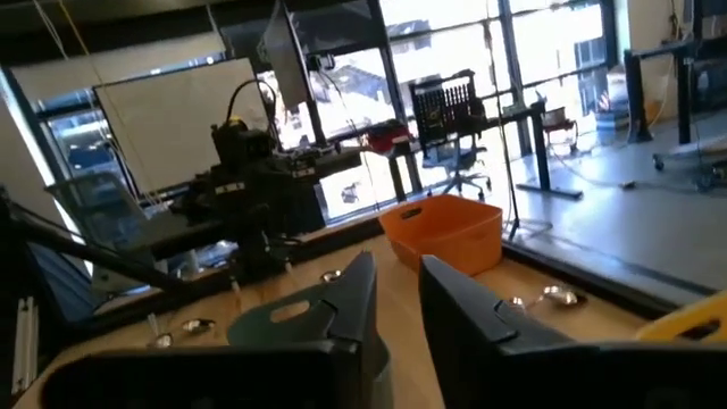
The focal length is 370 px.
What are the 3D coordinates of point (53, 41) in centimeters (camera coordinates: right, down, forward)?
(-252.9, -130.5, 291.6)

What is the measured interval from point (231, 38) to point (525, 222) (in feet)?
9.572

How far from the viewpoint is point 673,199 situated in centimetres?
248.9

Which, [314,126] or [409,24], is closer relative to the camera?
[314,126]

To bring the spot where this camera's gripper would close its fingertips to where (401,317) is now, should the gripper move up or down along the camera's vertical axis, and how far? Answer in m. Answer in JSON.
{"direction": "down", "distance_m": 0.130}

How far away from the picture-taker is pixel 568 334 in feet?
1.234

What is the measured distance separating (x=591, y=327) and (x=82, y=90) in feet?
12.691

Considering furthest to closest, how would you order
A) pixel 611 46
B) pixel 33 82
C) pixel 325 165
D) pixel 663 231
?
pixel 611 46
pixel 33 82
pixel 663 231
pixel 325 165

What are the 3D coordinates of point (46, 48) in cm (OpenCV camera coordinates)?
(-258.7, -124.8, 291.2)

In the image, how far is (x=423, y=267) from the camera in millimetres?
98

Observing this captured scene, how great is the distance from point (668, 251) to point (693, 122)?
7.913ft

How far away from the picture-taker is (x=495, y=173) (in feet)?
12.434

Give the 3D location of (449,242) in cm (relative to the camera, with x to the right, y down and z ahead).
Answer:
(10.7, 5.1, 49.8)

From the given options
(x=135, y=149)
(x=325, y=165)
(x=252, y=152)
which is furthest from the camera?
(x=135, y=149)

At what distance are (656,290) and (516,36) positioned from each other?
3391mm

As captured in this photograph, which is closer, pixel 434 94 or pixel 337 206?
pixel 434 94

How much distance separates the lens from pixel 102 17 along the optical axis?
293.3 centimetres

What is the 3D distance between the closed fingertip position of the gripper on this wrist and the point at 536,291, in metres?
0.412

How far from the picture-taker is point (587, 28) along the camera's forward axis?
14.440ft

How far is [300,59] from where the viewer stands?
3.718 feet

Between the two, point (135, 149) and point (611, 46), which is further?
point (611, 46)

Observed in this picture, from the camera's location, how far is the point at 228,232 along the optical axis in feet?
2.321

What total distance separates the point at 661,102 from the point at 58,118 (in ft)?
19.622

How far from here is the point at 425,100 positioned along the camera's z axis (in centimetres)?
239.0

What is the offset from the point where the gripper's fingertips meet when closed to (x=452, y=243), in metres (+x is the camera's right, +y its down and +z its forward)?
(0.101, 0.034, 0.390)

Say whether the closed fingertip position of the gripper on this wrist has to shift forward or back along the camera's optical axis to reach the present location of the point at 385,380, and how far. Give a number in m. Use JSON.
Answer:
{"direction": "forward", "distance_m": 0.166}

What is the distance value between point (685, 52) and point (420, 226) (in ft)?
9.964
